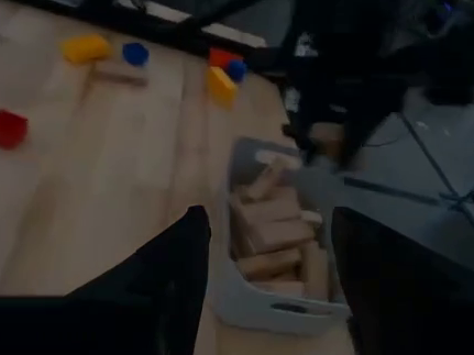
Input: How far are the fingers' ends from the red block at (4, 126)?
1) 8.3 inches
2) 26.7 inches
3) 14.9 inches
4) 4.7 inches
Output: 3) 14.9 inches
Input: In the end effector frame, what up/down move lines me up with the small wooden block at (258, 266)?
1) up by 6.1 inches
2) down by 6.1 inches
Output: 2) down by 6.1 inches
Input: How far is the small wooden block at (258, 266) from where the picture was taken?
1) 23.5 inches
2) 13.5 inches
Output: 2) 13.5 inches
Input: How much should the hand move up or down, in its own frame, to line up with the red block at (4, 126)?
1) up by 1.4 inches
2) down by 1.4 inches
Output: 2) down by 1.4 inches
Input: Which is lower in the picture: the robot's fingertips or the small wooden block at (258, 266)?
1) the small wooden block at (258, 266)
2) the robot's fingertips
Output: 1) the small wooden block at (258, 266)
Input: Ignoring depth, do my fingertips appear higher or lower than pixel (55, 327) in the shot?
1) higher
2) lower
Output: 1) higher
